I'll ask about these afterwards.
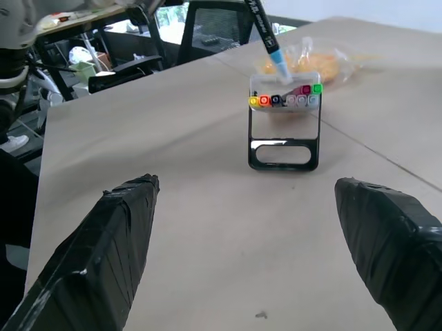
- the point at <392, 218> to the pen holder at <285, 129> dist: 30.1 centimetres
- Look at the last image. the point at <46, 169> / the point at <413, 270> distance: 44.6 centimetres
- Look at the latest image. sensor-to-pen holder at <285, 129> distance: 35.8 centimetres
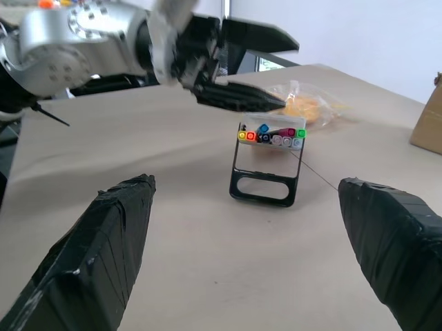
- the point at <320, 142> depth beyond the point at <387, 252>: 37.2 centimetres
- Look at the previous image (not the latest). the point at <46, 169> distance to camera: 39.5 centimetres
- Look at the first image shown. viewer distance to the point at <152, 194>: 9.6 centimetres
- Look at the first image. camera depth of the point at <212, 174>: 32.1 centimetres
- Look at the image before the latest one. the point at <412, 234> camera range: 6.1 centimetres
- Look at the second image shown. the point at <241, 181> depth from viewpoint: 33.7 centimetres
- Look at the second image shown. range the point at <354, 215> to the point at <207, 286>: 18.0 centimetres
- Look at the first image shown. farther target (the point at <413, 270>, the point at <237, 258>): the point at <237, 258>
